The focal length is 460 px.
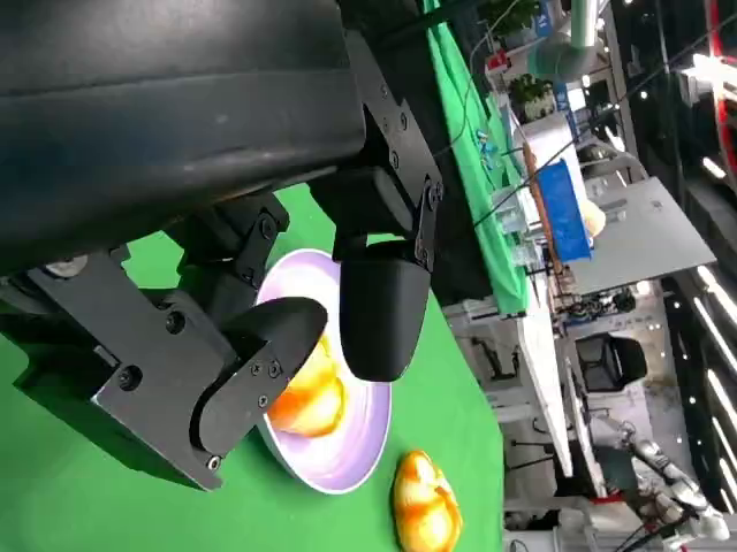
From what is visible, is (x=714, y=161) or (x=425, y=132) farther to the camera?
(x=714, y=161)

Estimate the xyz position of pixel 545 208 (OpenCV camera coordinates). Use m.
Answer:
(0.383, -0.156, 1.018)

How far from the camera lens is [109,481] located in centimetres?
21.2

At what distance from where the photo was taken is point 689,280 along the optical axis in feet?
12.964

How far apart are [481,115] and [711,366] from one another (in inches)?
152.62

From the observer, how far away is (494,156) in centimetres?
109.2

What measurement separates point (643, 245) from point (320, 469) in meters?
1.322

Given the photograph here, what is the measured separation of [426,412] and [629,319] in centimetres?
417.8

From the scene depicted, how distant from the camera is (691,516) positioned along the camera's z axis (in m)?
1.742

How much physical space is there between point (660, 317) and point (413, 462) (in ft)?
14.161

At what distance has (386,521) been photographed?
42.5 centimetres

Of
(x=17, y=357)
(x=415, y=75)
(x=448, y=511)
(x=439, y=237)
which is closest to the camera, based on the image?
(x=17, y=357)

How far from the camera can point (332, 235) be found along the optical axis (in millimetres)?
488

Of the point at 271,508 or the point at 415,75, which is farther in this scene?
the point at 415,75

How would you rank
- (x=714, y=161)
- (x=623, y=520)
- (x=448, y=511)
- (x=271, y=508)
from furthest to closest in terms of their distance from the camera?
(x=714, y=161) → (x=623, y=520) → (x=448, y=511) → (x=271, y=508)

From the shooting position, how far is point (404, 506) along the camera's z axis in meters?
0.430

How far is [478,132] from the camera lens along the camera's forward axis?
3.240 feet

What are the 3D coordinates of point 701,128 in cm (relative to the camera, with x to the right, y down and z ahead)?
(326.8, -150.4, 447.8)

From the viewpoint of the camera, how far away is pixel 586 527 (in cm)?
188.8

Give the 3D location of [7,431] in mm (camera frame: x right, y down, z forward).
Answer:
(-149, 63, 182)

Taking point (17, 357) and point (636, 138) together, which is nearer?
point (17, 357)

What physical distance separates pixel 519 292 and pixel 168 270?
873 millimetres

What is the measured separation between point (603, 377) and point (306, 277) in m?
2.840
